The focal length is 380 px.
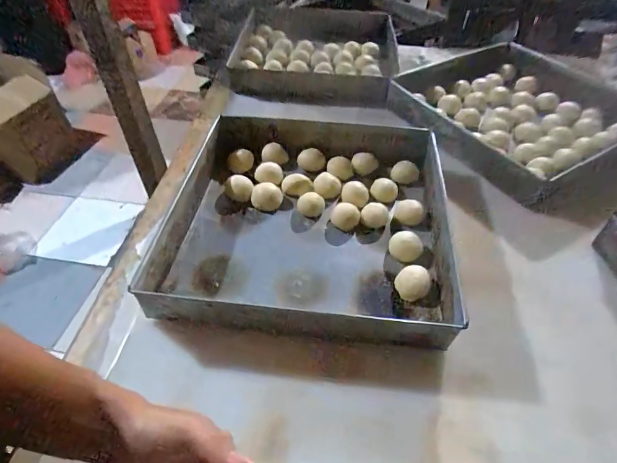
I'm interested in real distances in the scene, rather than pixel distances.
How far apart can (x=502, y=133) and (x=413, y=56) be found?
49.4 centimetres

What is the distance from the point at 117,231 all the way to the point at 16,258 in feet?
1.420

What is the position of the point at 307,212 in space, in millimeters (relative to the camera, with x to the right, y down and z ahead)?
(-2, -33, 659)

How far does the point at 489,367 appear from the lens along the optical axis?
19.87 inches

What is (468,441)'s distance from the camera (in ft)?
1.405

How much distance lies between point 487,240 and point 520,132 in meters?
0.359

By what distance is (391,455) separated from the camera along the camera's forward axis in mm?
417

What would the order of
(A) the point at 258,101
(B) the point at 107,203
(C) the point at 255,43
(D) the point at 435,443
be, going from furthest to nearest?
(B) the point at 107,203, (C) the point at 255,43, (A) the point at 258,101, (D) the point at 435,443

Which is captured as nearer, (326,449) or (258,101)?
(326,449)

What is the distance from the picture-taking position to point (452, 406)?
44.4 centimetres

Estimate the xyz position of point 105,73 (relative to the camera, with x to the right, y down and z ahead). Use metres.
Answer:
(-0.812, -0.634, 1.547)

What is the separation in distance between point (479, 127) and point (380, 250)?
0.455 metres

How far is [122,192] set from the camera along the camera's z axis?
2.111 meters

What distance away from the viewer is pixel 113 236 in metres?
1.976

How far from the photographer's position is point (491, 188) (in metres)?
0.753

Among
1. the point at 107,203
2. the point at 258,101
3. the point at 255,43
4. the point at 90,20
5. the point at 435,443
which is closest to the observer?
the point at 435,443

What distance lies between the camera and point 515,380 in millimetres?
494

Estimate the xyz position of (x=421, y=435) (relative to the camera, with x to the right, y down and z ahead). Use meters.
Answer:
(0.127, 0.228, 0.426)

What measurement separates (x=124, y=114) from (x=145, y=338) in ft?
4.649

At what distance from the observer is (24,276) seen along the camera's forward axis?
1730 mm

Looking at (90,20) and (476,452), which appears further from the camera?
(90,20)

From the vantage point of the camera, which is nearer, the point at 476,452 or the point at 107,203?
the point at 476,452

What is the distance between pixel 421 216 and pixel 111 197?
6.390ft
